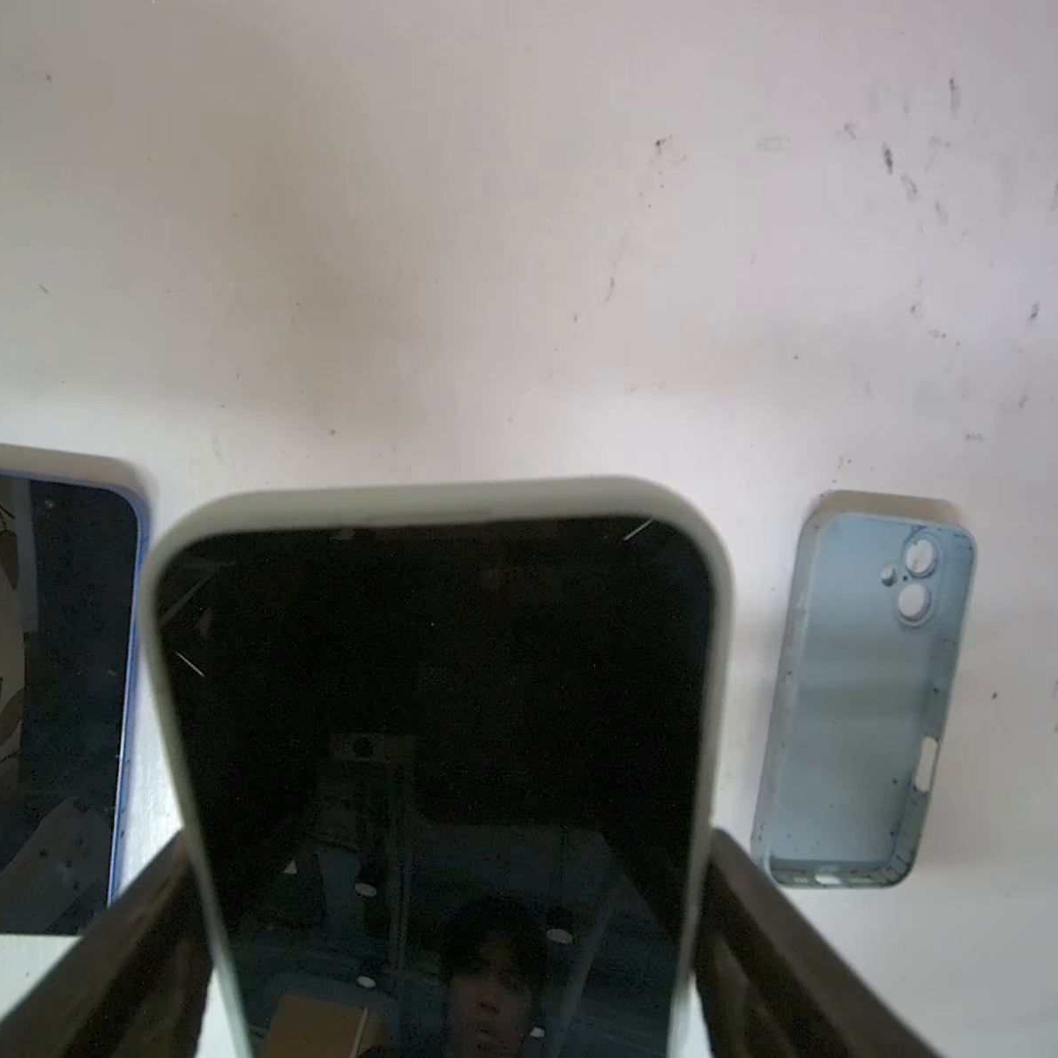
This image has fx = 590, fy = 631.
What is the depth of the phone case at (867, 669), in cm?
24.0
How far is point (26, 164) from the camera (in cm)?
18.6
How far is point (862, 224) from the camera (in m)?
0.233
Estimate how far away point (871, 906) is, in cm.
26.6
